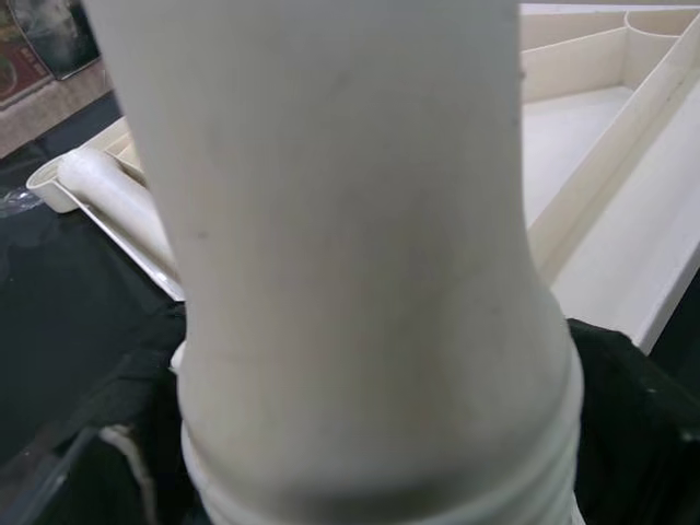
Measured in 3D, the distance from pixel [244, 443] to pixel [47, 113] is 1.104 meters.
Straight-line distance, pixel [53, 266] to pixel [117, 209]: 0.074 meters.
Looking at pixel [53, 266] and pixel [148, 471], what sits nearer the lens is pixel [148, 471].
